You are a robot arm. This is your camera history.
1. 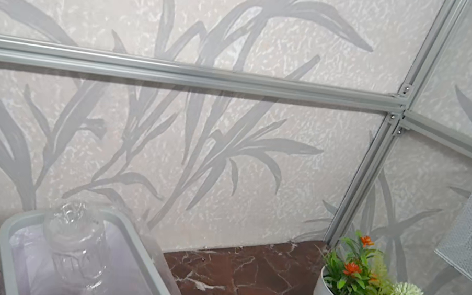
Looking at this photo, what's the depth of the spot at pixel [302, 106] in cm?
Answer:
~82.1 centimeters.
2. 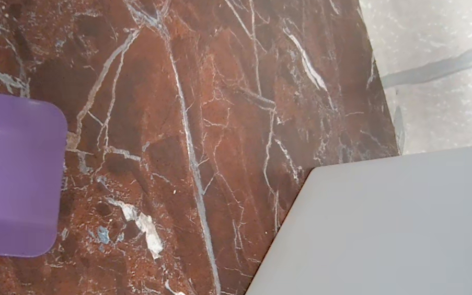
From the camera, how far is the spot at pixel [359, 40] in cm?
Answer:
~54.9 centimeters.
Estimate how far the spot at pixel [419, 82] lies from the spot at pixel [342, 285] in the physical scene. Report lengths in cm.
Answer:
~42.6 centimeters.
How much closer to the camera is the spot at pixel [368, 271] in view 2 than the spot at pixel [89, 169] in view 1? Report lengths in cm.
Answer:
35.6 centimeters.
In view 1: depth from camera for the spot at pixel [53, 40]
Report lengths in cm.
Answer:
~50.8 centimeters.
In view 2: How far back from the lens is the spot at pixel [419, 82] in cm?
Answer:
~60.8 centimeters.
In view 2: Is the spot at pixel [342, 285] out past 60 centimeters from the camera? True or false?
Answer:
False.
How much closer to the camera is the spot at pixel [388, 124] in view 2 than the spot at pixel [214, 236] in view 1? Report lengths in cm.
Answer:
25.6 centimeters.
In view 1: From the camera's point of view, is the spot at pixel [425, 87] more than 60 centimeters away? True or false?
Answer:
True.
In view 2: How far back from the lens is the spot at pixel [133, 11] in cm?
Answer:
~24.4 centimeters.
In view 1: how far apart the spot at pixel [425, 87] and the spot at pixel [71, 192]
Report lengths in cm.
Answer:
~81.2 centimeters.
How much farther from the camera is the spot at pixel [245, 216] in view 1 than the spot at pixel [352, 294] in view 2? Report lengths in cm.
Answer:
62.7 centimeters.
